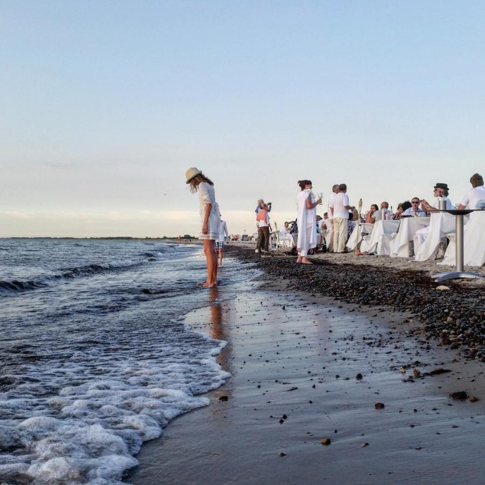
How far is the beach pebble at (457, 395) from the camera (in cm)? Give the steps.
Edge pixels: (449, 396), (468, 395)
True size ≈ 8.5 cm
Size in the image = √((468 − 449)² + (396 − 395)²) = 19 px
Focal length ≈ 500 px
Distance = focal length × true size ÷ size in the image = 500 × 8.5 ÷ 19 = 223.7 cm
